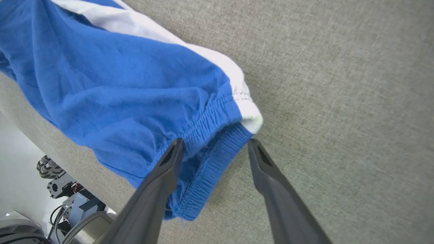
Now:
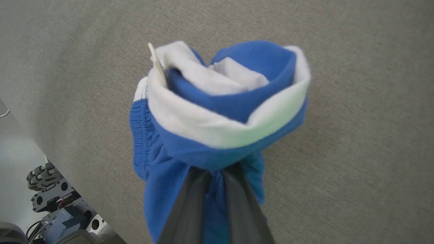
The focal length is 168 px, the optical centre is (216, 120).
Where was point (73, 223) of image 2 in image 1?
[89, 206]
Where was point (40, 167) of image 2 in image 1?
[45, 156]
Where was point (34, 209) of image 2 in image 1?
[51, 196]
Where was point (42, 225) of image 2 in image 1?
[64, 209]
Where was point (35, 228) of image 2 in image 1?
[59, 212]
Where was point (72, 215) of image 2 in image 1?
[88, 197]
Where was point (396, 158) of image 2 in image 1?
out of view
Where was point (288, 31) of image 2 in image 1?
out of view
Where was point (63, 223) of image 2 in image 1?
[80, 207]
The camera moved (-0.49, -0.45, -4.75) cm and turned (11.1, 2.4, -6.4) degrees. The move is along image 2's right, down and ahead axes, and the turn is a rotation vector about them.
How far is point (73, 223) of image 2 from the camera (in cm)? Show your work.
Same point in image 1: (89, 206)
Lens distortion: too large to triangulate
Depth by eye ≈ 42.1 cm
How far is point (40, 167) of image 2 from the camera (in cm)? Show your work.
Same point in image 1: (45, 156)
Lens distortion: too large to triangulate
Depth by eye ≈ 45.6 cm
